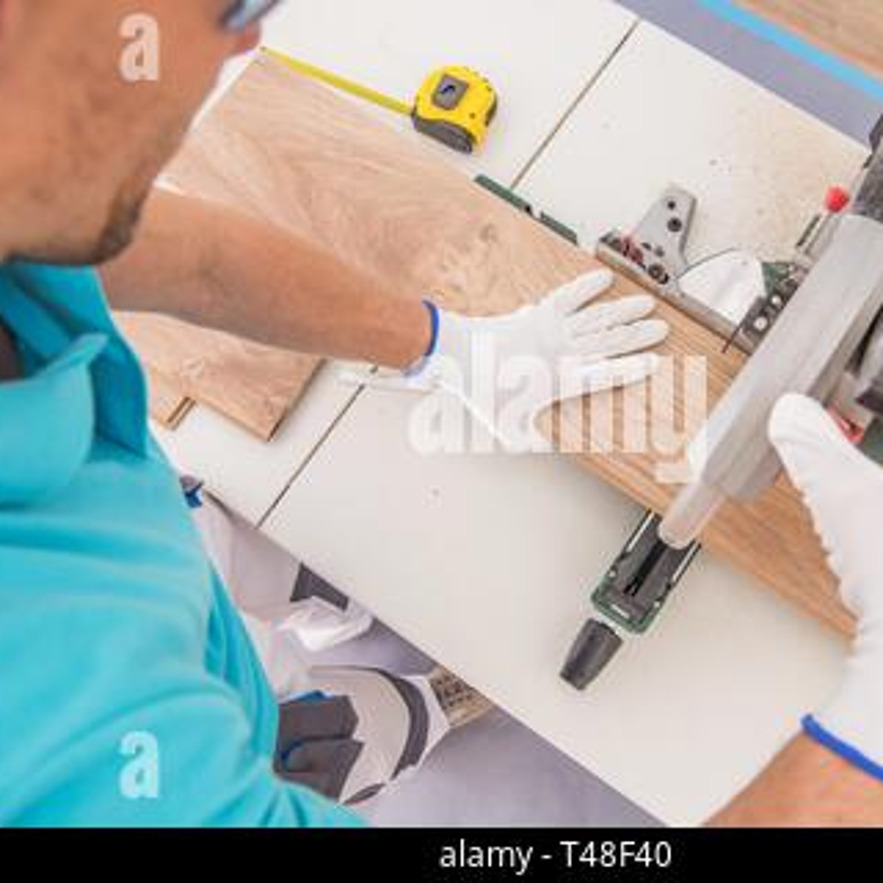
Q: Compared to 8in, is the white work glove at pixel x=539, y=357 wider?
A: no
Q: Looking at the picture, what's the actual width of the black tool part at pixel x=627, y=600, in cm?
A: Maybe 4.3cm.
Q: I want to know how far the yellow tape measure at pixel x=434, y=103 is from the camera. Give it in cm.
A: It's roughly 118.3cm from the lens.
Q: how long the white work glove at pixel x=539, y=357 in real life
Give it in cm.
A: It measures roughly 21.8cm.
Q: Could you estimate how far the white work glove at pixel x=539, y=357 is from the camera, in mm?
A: It's roughly 1083mm from the lens.
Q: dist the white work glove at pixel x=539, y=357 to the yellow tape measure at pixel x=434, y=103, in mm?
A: I get 229mm.
